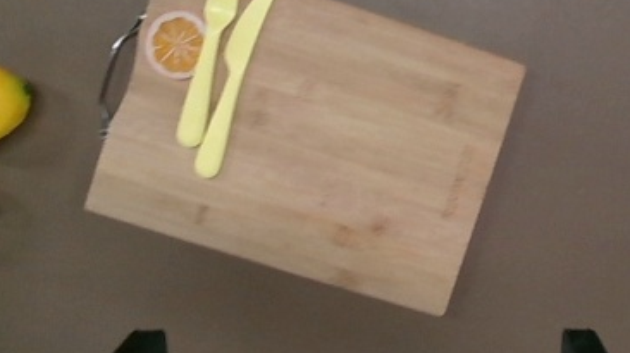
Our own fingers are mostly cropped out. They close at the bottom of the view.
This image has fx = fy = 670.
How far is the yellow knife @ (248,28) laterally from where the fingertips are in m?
0.128m to the left
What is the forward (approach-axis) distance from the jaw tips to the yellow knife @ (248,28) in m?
0.418m
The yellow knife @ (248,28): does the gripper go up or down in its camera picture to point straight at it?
up
